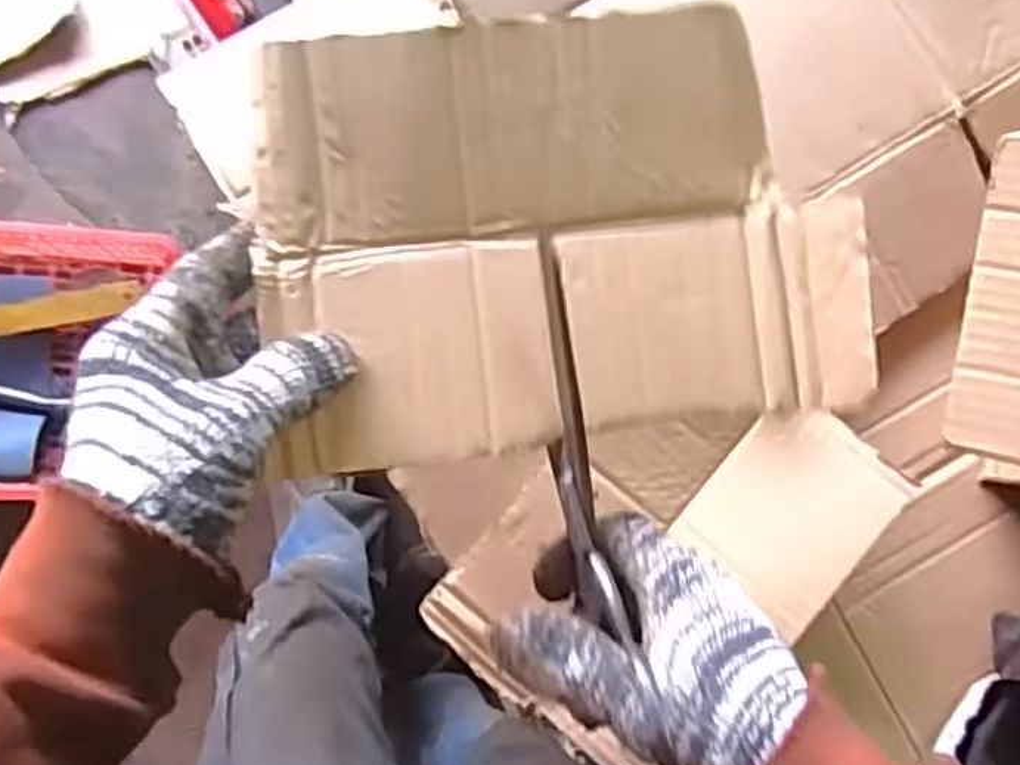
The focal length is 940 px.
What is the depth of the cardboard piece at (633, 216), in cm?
40.1
